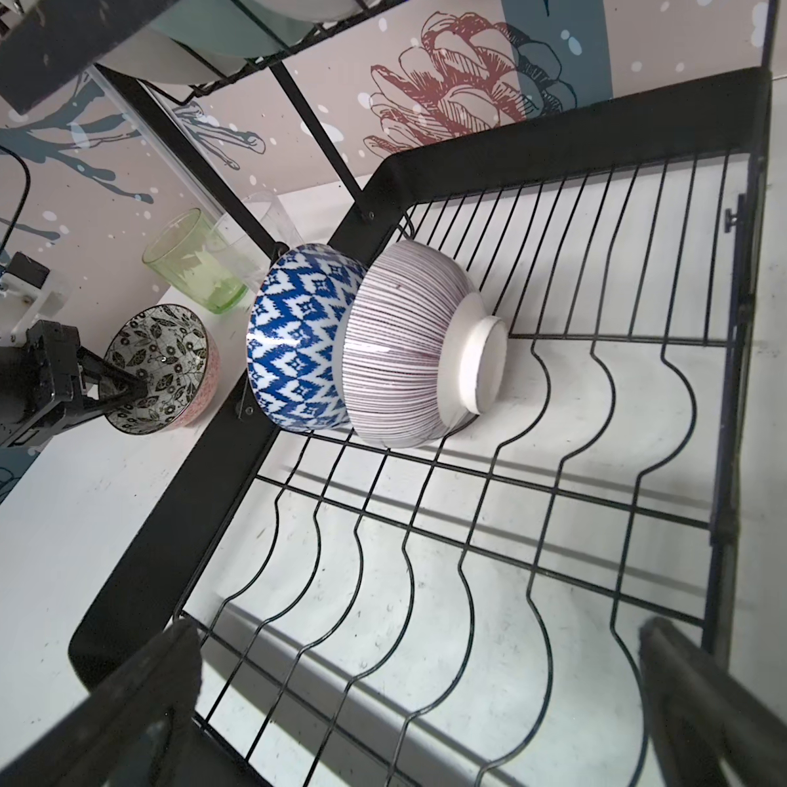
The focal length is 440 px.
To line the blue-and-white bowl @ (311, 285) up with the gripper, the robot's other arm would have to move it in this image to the right.
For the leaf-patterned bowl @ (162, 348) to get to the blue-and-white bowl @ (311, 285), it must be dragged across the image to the right.
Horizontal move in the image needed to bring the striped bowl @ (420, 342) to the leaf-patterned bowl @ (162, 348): left.
